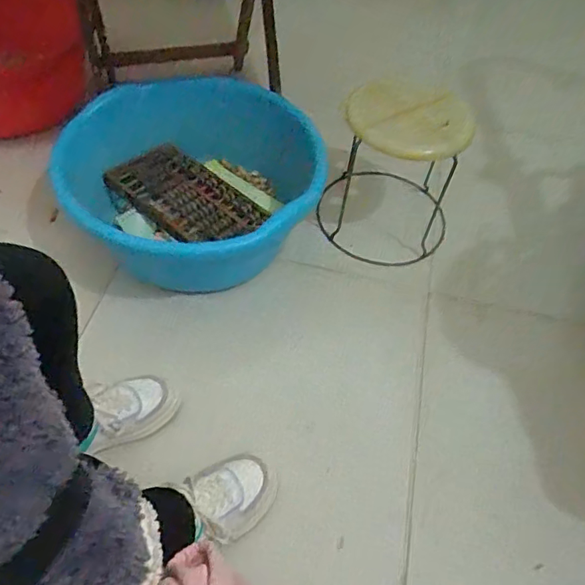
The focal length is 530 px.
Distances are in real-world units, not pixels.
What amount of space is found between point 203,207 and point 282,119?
0.229 meters

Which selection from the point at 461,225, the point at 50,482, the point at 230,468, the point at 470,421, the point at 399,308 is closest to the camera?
the point at 50,482

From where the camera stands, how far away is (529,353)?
1052 mm

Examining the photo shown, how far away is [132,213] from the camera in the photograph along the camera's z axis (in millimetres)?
1043

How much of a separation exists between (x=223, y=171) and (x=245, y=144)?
0.280 ft

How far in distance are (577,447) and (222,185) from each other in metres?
0.853

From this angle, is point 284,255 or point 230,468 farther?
point 284,255

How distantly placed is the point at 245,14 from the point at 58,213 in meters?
0.605

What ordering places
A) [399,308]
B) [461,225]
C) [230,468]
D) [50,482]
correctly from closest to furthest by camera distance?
[50,482] → [230,468] → [399,308] → [461,225]

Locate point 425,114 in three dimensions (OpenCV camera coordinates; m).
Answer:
(0.239, -0.320, 0.945)

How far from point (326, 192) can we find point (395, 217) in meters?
0.164

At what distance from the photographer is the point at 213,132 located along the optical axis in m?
1.112

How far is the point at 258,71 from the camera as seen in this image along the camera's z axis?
1297 millimetres

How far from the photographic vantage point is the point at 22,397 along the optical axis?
0.771ft

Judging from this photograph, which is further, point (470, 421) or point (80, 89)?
point (80, 89)

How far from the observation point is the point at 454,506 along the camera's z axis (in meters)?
0.828

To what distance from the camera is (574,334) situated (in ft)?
3.522

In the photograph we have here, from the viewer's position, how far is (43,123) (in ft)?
4.060

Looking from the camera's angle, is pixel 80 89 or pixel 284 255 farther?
pixel 80 89

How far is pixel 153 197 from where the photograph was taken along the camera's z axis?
1.044m

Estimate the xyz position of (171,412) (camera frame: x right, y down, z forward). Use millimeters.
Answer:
(-193, 191, 839)

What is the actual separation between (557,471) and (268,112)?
87.1 cm

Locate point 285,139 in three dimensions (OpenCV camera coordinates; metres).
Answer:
(-0.014, -0.302, 1.044)
